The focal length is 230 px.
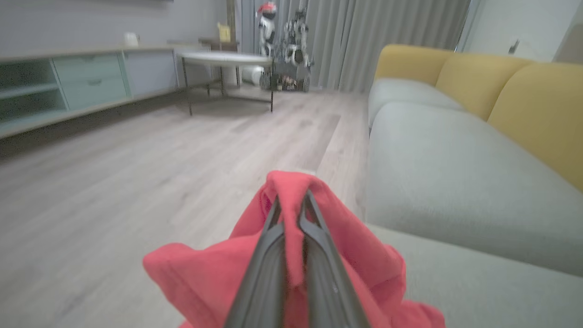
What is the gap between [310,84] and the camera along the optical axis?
364.4cm

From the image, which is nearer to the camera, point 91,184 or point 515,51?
point 91,184

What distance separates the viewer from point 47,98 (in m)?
1.33

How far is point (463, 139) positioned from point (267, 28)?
3101 mm

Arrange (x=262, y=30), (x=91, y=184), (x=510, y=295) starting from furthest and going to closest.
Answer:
1. (x=262, y=30)
2. (x=91, y=184)
3. (x=510, y=295)

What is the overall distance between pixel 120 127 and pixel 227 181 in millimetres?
1102

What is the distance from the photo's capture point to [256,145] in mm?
1514

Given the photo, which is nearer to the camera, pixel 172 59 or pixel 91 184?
pixel 91 184

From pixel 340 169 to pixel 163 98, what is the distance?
2.06m

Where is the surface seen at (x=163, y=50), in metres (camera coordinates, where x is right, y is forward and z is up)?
(-1.069, 1.913, 0.951)

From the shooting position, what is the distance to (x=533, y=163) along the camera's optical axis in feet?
2.29

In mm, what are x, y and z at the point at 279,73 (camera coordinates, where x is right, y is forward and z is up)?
(-155, 3076, 1198)

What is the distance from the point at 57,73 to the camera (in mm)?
1249

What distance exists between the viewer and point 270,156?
1.38m

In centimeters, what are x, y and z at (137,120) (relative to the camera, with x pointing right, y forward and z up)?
(-118.8, 175.8, 33.3)

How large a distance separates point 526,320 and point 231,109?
222.8 centimetres

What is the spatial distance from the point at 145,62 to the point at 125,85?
0.856ft

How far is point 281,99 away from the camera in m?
2.73

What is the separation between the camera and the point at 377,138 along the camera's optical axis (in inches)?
41.00

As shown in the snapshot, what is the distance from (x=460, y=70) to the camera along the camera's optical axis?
178.7 cm

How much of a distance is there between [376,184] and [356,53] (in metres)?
3.11

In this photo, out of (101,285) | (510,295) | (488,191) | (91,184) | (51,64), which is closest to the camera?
(510,295)

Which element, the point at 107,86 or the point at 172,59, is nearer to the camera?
the point at 107,86
